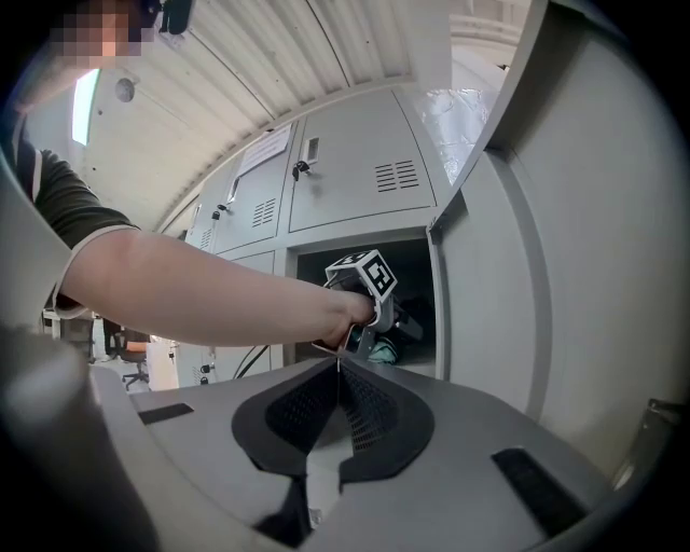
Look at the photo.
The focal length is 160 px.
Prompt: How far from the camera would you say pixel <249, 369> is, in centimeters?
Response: 28.5 cm

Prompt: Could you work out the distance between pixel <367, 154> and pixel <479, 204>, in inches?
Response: 10.3 in

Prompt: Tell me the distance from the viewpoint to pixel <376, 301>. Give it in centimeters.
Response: 22.2 cm

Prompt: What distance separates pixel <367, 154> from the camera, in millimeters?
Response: 276 mm

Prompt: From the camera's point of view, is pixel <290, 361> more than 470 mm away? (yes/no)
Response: no

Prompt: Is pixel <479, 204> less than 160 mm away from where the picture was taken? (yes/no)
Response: yes

